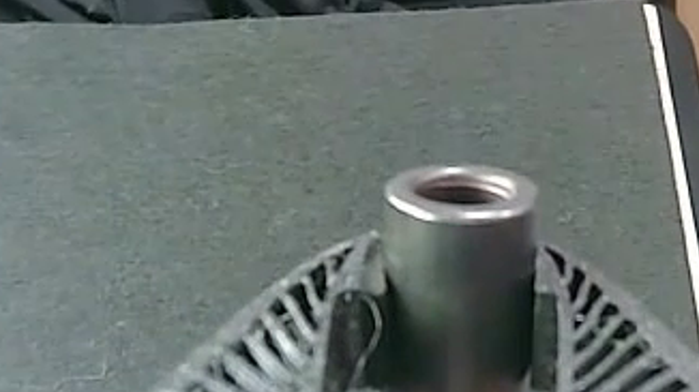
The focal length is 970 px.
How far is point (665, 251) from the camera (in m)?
0.250
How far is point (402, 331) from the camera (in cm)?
12.2
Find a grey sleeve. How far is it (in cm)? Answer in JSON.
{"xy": [457, 328], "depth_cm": 12.0}
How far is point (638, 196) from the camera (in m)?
0.265
